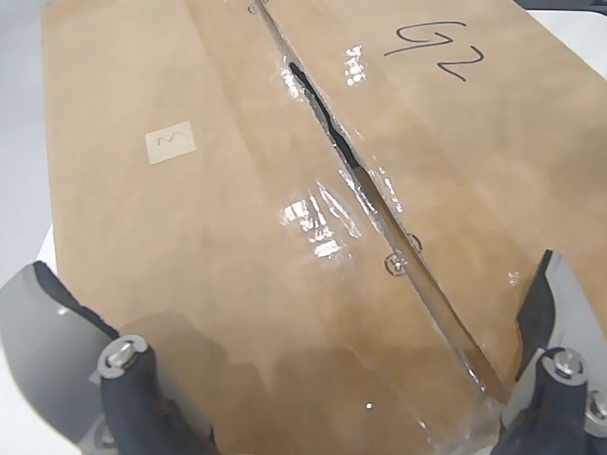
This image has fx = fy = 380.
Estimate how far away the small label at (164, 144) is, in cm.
16.5
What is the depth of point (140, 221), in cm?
14.6
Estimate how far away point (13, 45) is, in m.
1.579
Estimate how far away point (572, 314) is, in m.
0.092
